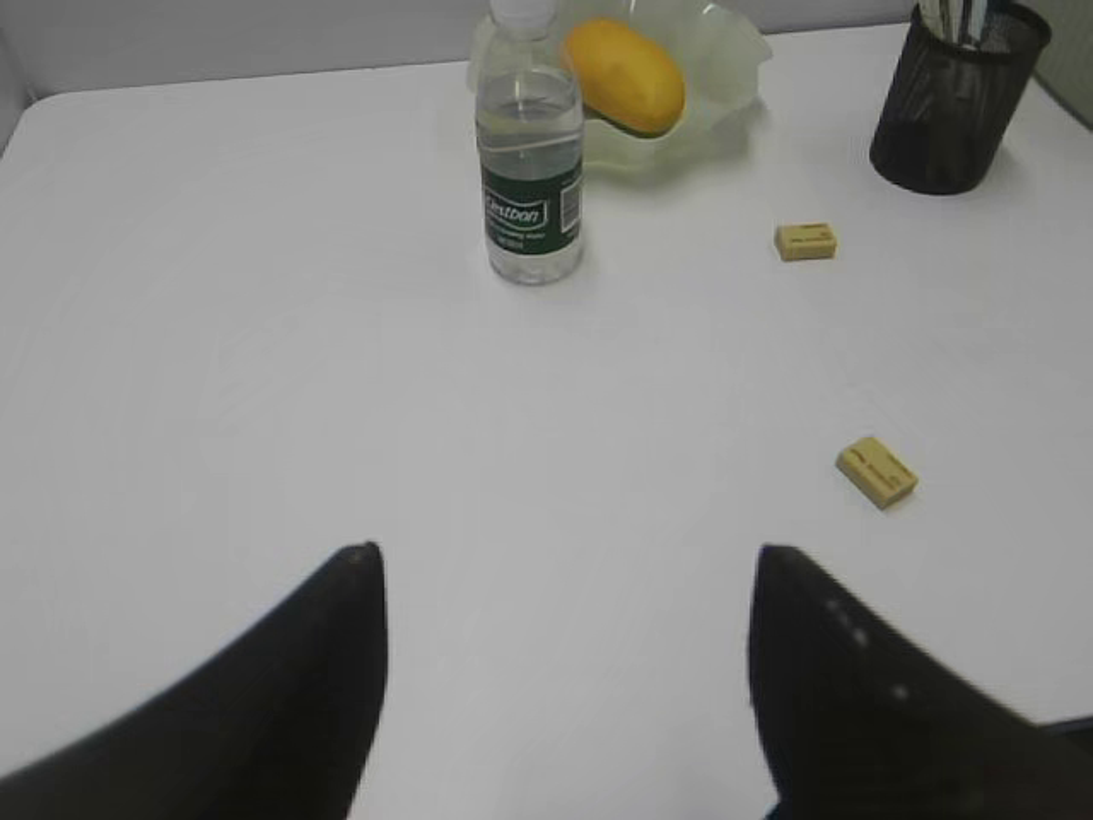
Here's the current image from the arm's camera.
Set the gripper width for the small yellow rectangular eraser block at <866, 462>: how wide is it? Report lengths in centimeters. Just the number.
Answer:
3.2
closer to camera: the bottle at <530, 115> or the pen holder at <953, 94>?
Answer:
bottle
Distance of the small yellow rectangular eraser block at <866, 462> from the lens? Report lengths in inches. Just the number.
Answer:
16.1
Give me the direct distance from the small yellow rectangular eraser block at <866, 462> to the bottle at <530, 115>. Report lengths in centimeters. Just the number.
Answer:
24.3
